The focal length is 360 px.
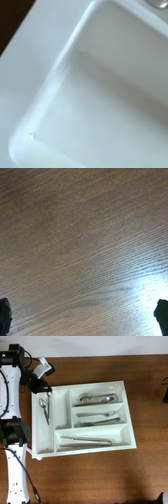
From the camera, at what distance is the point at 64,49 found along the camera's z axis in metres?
0.145

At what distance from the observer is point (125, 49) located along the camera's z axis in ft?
0.588

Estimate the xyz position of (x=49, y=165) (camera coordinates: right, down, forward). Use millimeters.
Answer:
(-18, 42, 186)

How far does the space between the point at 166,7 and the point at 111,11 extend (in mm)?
68

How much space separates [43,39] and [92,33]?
1.68 inches

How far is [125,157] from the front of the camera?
0.654ft

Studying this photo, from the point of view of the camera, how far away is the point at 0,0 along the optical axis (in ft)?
0.629

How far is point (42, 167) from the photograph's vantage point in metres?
0.185

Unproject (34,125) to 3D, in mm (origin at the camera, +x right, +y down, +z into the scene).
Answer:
(-25, 22, 187)

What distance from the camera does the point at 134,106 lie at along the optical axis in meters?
0.204

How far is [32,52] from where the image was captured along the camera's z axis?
141mm

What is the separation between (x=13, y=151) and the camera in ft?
0.446

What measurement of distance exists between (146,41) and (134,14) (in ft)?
0.056

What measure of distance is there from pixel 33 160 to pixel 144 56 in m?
0.077

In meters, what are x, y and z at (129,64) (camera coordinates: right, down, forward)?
(0.024, -0.010, 0.189)

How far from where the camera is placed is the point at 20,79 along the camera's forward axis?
0.454ft
